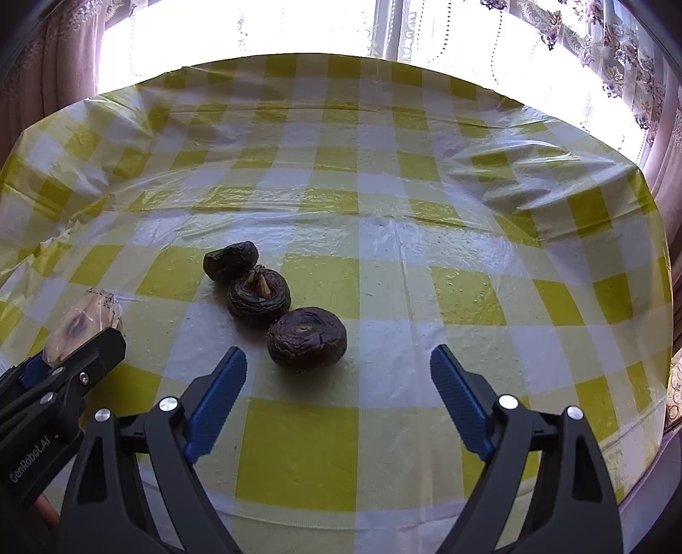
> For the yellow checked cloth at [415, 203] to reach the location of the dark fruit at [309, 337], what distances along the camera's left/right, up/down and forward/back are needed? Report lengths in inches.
left: 3.9 inches, then down: 4.4 inches, then back: 6.0 inches
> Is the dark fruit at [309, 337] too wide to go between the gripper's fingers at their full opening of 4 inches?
no
